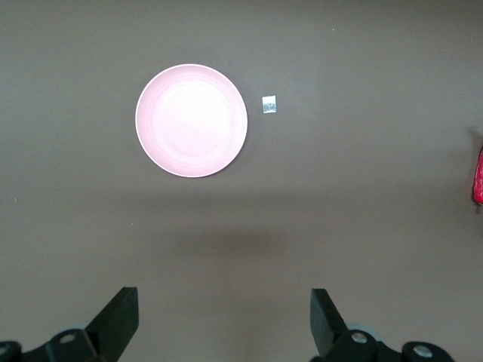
With the gripper opened to 12 inches, will the pink plate at (192, 122) fit between the fingers? Yes or no?
Answer: yes
How far into the scene is the pink plate at (192, 122), counting from the camera?
Answer: ~21.2 inches
